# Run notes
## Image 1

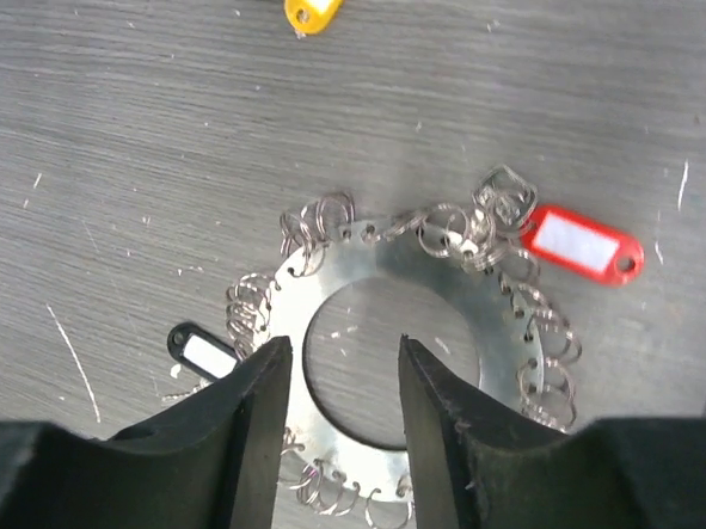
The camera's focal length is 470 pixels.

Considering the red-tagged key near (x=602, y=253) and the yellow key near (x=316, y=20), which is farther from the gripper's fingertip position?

the yellow key

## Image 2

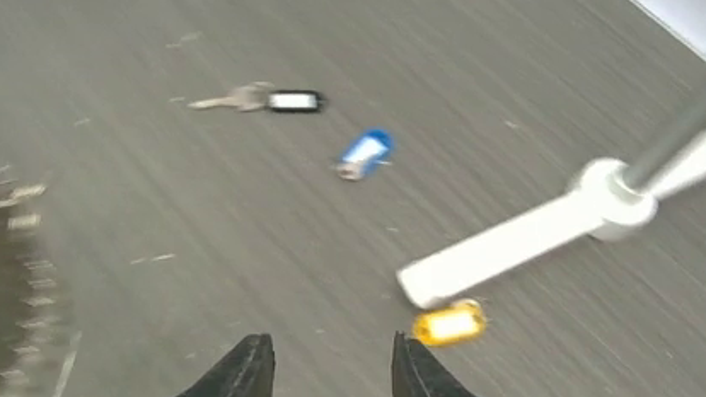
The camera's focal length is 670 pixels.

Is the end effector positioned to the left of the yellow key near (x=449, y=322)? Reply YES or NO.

YES

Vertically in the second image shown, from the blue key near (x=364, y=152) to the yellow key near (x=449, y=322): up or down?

down

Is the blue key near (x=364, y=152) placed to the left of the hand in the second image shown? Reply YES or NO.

NO

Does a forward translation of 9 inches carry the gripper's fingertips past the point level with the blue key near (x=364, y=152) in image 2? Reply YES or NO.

NO

